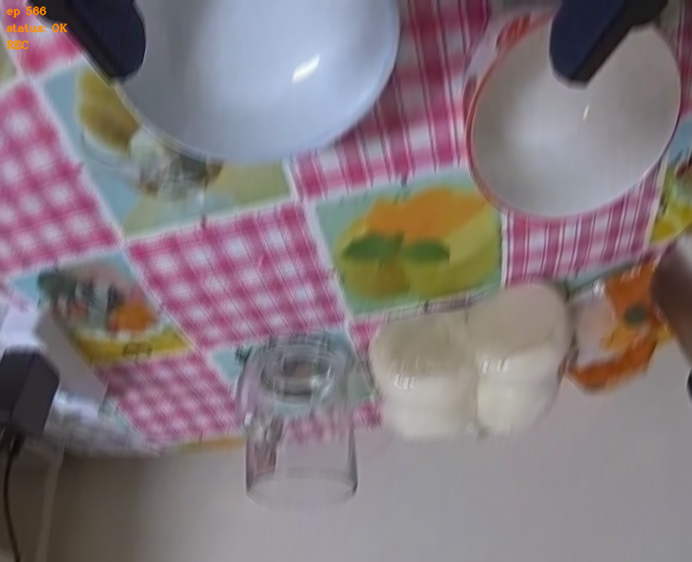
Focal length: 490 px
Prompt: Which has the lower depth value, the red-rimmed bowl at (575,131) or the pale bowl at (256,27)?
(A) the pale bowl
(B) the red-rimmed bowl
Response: A

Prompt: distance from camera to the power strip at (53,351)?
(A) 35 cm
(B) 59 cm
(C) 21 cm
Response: A

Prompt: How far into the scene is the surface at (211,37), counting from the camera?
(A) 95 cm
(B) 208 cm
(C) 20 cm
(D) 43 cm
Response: C

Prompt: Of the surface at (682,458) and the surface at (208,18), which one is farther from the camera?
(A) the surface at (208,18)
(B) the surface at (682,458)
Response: B

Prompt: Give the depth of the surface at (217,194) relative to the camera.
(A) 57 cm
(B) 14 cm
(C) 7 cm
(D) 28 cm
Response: D

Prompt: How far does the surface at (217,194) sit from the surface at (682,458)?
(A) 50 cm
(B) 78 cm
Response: A

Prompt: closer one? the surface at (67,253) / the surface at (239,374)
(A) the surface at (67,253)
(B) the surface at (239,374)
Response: A

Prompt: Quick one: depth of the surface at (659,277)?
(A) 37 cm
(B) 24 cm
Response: A

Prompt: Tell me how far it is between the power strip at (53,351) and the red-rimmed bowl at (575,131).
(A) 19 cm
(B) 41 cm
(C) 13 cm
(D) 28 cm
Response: B

